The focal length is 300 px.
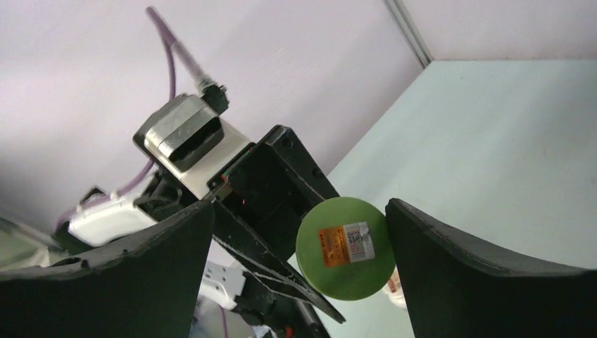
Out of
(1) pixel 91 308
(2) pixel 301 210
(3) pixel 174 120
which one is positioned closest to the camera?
(1) pixel 91 308

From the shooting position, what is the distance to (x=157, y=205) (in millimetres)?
333

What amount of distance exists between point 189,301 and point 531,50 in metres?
0.807

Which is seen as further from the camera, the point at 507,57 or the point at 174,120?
the point at 507,57

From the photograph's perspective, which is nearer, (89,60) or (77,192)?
(89,60)

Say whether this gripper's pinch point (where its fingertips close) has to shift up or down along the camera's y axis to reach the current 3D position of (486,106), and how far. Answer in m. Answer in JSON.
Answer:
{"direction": "up", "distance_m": 0.154}

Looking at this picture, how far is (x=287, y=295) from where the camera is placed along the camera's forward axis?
0.237m

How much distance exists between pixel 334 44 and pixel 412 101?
0.871ft

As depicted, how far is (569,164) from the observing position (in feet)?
1.517

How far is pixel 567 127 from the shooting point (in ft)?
1.643

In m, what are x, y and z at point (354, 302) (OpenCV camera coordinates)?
(0.099, 0.245, 0.559)

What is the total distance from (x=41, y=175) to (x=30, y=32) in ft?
0.971

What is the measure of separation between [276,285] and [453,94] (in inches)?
27.47

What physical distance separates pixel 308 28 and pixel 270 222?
0.679m

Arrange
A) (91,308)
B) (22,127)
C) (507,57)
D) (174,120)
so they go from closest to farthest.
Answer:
1. (91,308)
2. (174,120)
3. (22,127)
4. (507,57)

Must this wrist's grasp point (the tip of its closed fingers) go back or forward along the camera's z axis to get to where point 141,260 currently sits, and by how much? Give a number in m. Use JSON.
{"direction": "back", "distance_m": 0.068}

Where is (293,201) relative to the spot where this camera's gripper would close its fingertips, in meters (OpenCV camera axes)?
(-0.006, 0.010, 0.108)

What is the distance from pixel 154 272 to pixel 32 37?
0.756 metres

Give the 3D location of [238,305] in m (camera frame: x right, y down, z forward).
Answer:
(-0.110, 0.238, 0.531)

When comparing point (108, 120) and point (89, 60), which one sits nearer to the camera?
point (89, 60)

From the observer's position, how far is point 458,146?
0.627m

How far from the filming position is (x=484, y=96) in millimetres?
667

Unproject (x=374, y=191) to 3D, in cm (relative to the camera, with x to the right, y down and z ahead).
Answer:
(17.2, 4.9, 70.8)

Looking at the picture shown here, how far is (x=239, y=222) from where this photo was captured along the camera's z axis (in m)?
0.211

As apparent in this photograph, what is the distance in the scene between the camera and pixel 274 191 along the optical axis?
24.1 cm

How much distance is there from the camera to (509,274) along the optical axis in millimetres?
61

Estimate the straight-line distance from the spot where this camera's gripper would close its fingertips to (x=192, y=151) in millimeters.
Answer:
93
